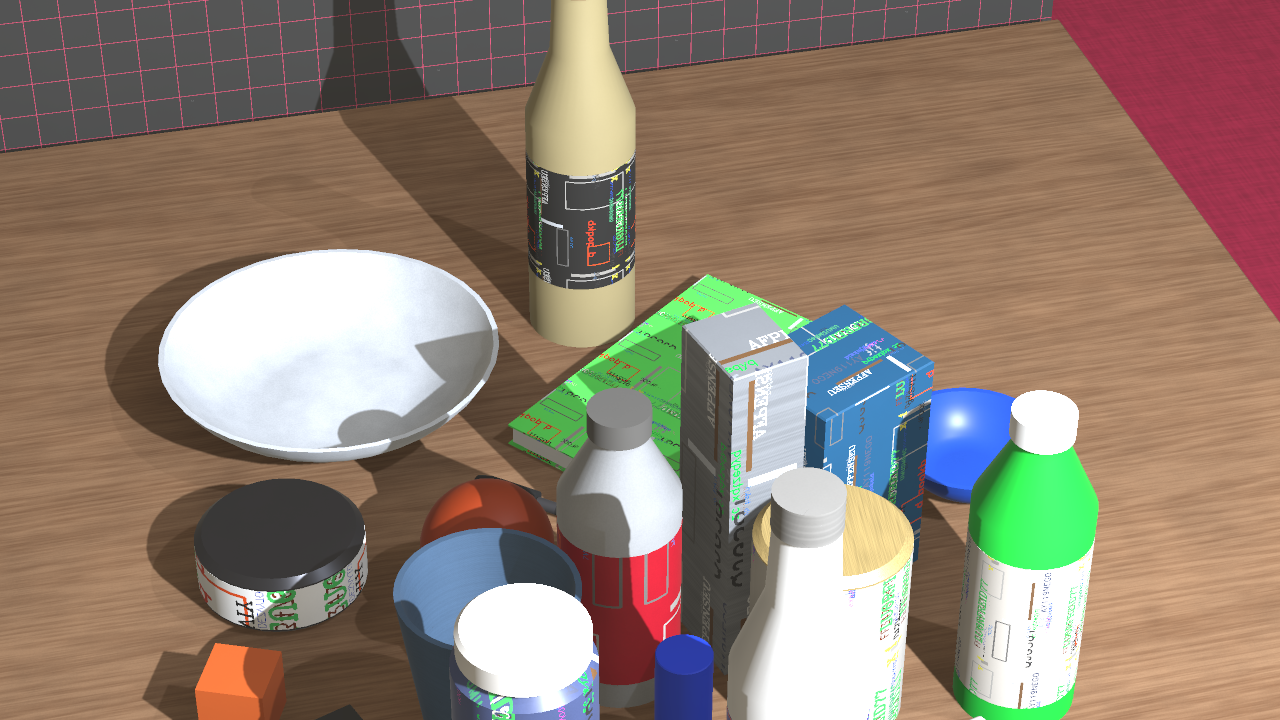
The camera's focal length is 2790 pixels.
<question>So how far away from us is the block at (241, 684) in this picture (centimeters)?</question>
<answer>~130 cm</answer>
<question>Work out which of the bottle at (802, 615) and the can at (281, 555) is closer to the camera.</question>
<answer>the bottle</answer>
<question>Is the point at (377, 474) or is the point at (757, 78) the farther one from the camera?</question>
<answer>the point at (757, 78)</answer>
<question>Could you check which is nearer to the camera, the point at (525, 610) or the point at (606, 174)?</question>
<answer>the point at (525, 610)</answer>
